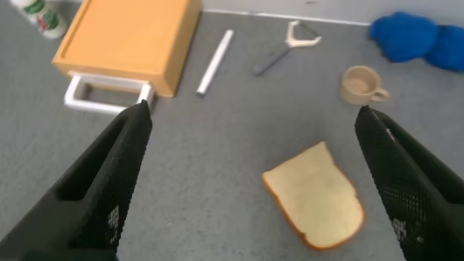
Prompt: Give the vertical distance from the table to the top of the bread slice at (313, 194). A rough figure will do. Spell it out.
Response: Two centimetres.

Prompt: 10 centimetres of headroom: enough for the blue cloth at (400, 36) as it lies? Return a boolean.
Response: True

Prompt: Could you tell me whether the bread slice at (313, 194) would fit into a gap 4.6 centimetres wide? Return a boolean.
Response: False

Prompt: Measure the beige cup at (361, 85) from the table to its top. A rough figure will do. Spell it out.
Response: Four centimetres.

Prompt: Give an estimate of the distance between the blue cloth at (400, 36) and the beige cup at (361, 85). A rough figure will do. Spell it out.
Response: Ten centimetres.

